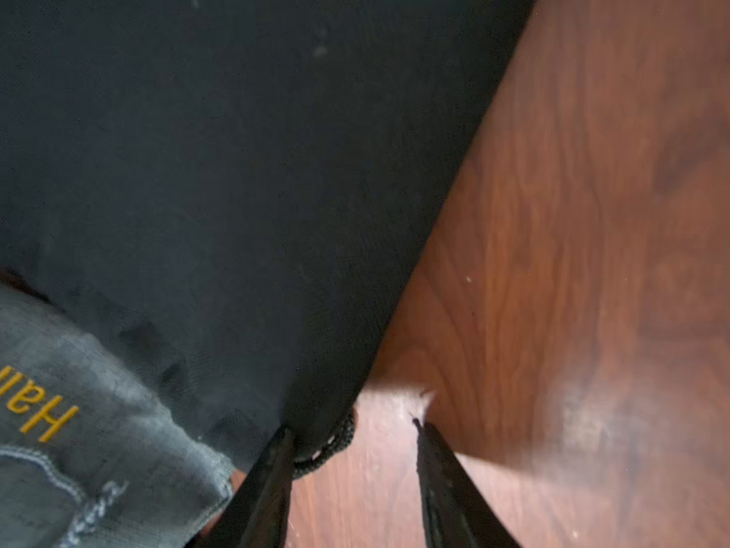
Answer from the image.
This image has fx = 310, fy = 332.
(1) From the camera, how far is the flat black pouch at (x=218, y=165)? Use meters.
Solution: About 0.091 meters from the camera.
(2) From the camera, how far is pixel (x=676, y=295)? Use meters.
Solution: About 0.068 meters from the camera.
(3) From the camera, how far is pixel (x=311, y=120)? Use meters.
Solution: About 0.079 meters from the camera.
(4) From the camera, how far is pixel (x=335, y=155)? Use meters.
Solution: About 0.079 meters from the camera.
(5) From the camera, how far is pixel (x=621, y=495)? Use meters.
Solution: About 0.082 meters from the camera.
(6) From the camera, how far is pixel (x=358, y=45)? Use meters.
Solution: About 0.070 meters from the camera.
